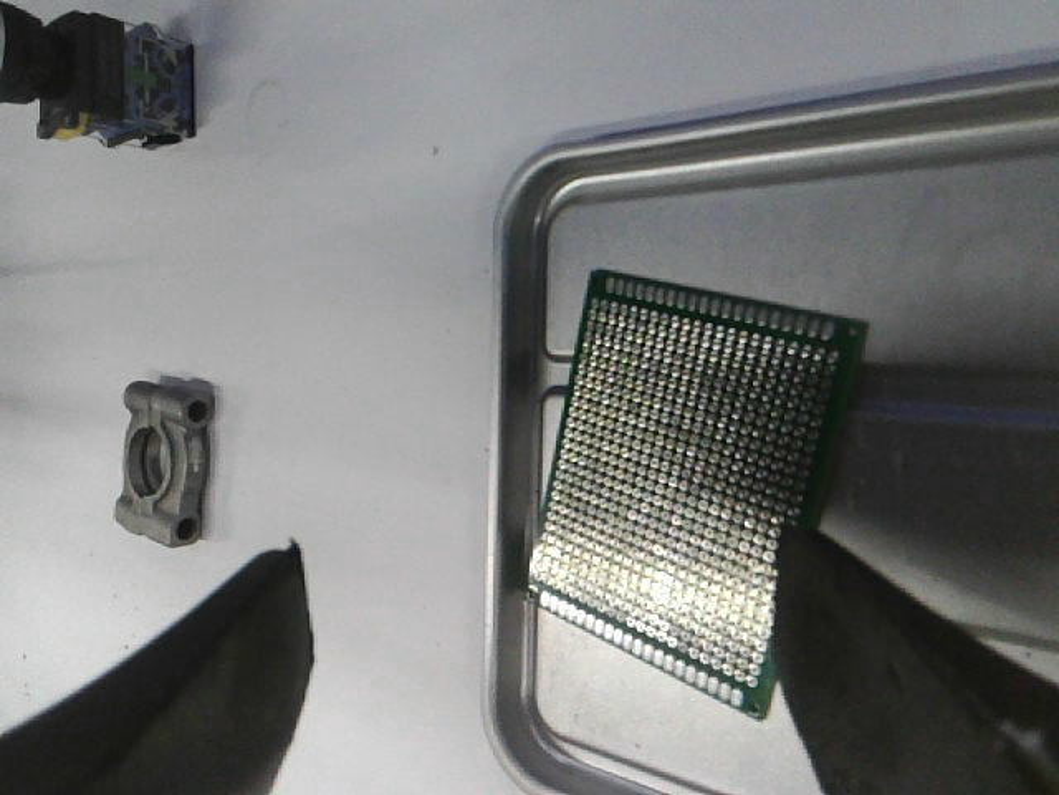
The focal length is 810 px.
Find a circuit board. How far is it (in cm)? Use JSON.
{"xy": [707, 398], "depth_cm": 16.8}
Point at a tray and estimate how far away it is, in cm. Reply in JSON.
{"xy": [896, 207], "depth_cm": 14.8}
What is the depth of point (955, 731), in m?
0.071
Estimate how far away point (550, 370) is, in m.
0.193
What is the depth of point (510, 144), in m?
0.203
